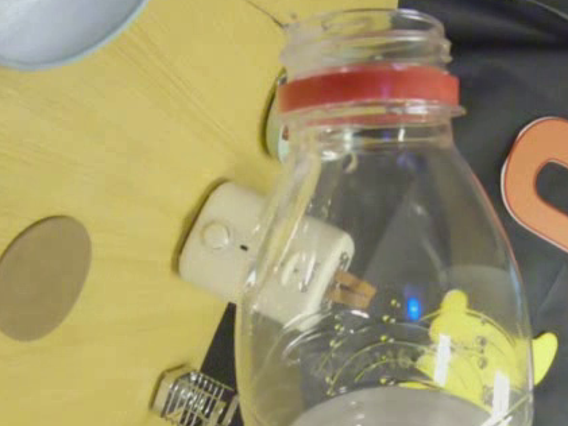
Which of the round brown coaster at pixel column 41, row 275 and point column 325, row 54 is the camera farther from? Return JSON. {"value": "round brown coaster at pixel column 41, row 275"}
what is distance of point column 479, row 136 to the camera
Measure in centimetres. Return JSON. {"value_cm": 78.6}
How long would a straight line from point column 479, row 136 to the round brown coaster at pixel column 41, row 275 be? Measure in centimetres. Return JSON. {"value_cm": 76.5}
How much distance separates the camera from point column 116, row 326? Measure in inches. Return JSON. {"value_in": 18.0}
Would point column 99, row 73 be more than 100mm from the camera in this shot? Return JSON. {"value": true}
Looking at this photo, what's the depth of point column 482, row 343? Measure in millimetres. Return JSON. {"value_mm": 71}
